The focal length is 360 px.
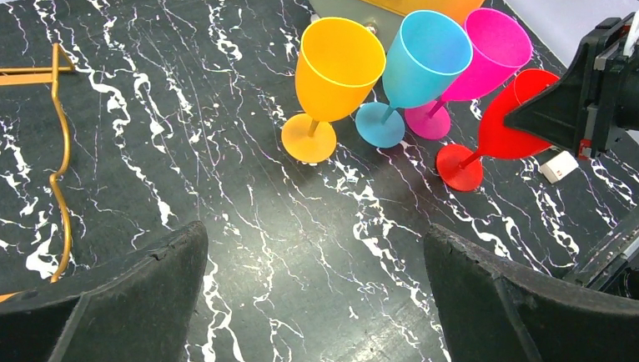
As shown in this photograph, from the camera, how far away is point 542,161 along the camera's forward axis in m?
0.560

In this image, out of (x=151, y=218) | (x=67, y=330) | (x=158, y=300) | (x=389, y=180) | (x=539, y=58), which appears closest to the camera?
(x=67, y=330)

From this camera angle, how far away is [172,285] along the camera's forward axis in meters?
0.113

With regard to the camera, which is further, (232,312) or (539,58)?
(539,58)

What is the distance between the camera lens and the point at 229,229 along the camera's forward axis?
0.418 metres

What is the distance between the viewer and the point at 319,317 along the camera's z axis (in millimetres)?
402

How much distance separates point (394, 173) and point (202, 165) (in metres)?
0.253

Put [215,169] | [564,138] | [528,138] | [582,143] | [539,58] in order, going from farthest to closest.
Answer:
1. [539,58]
2. [215,169]
3. [528,138]
4. [564,138]
5. [582,143]

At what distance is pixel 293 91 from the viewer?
512mm

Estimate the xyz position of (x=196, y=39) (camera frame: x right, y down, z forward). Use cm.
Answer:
(-17.5, -20.0, 51.2)

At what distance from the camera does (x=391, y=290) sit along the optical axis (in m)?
0.430

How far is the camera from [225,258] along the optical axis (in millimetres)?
405

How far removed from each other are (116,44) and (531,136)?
52.3cm

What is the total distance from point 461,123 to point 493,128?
0.508 ft

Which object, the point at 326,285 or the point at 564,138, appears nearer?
the point at 564,138

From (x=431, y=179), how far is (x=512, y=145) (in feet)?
0.408

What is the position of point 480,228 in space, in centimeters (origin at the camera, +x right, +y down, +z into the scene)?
(22.0, 6.5, 49.0)

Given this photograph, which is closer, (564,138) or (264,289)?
(564,138)

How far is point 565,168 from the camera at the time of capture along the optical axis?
546mm

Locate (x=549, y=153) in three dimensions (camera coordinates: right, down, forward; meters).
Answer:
(0.366, -0.044, 0.569)

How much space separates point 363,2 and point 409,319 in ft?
1.335

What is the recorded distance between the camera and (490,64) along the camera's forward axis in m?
0.382

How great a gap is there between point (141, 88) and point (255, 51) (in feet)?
0.543
